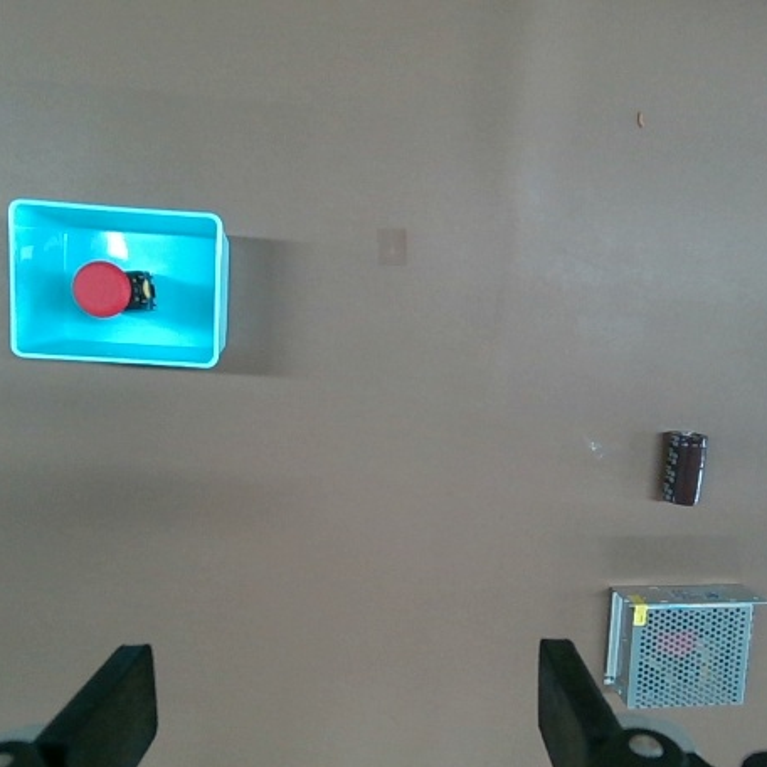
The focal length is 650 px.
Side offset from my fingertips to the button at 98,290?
That's 19.0 cm left.

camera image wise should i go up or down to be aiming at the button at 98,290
Head up to aim at the button at 98,290.

